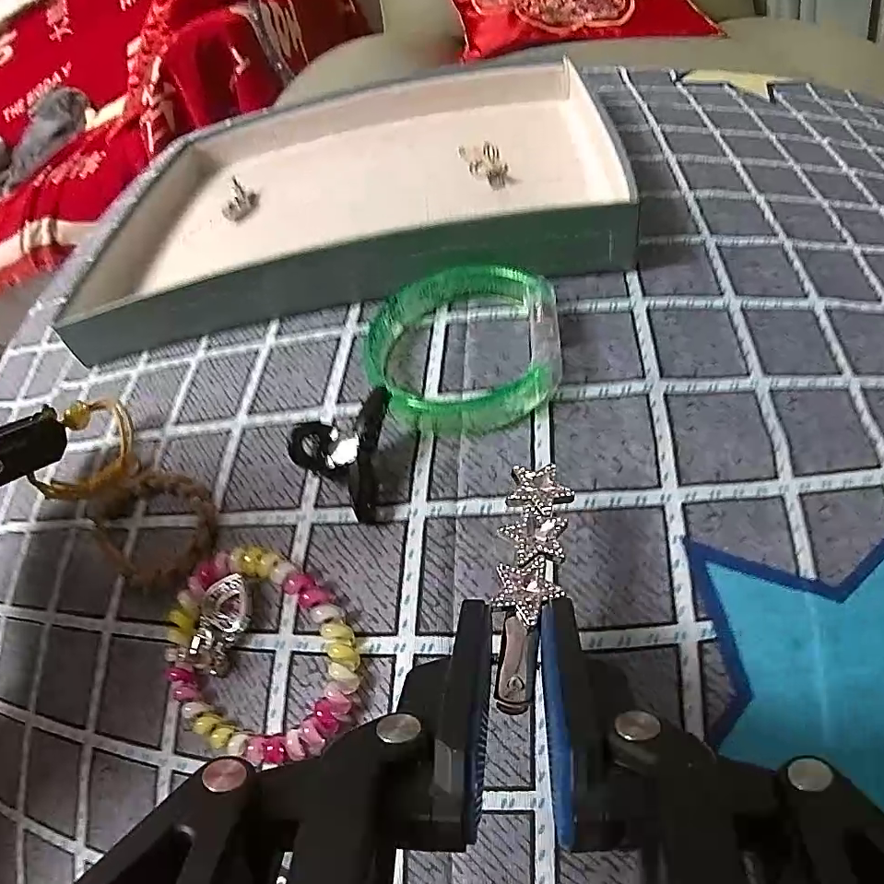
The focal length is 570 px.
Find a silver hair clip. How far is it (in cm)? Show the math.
Position in the image: (538, 531)
Edges: (501, 586), (564, 593)
Span in the image = √((564 - 501)² + (593 - 586)²) = 63 px
Physical span ≈ 1.5 cm
Distance = focal length · physical span / span in the image = 570 · 1.5 / 63 = 13.6 cm
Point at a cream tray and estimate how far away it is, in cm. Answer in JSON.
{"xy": [267, 215], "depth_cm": 28.4}
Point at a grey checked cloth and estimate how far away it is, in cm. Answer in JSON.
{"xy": [851, 327], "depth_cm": 19.7}
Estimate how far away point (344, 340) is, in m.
0.220
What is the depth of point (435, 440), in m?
0.188
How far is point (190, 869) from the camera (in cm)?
4.3
